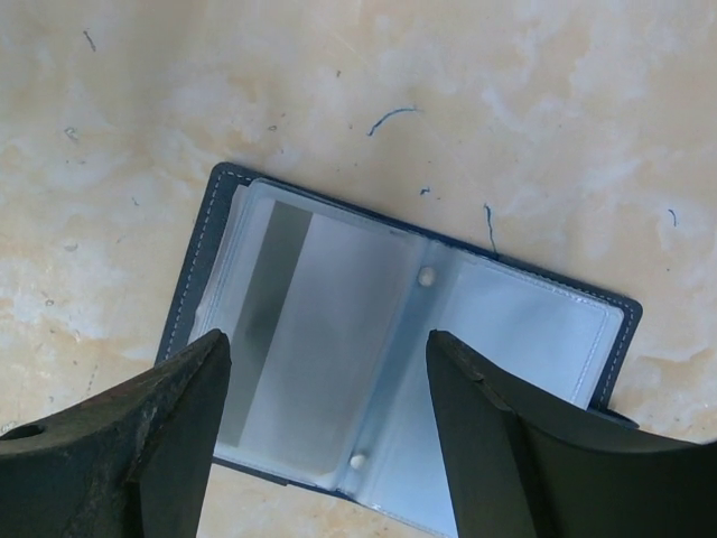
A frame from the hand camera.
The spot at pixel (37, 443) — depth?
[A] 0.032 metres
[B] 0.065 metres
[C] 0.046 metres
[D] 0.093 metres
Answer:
B
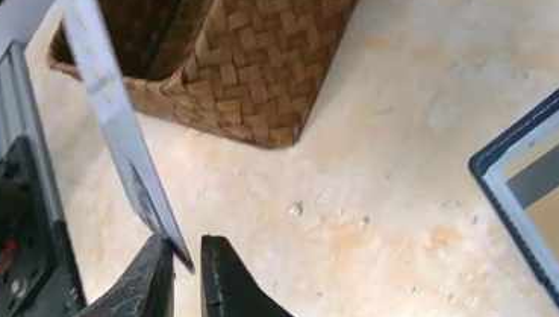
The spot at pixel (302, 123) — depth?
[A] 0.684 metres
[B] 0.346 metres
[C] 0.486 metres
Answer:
B
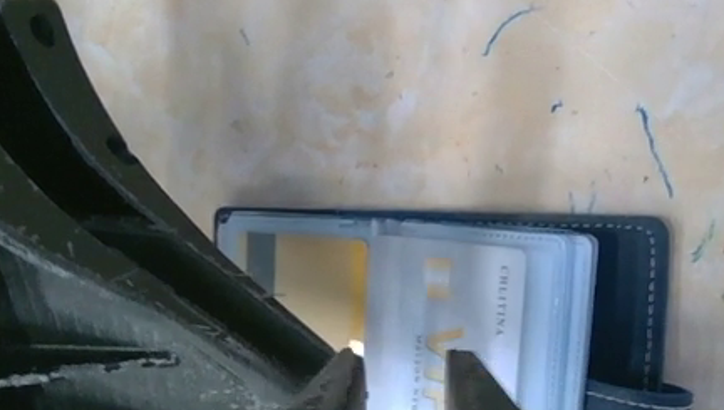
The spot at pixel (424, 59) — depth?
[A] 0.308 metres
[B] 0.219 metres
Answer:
B
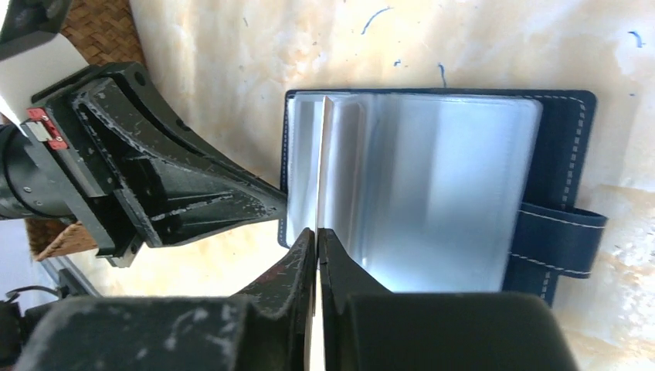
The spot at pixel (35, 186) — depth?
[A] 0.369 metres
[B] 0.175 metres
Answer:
B
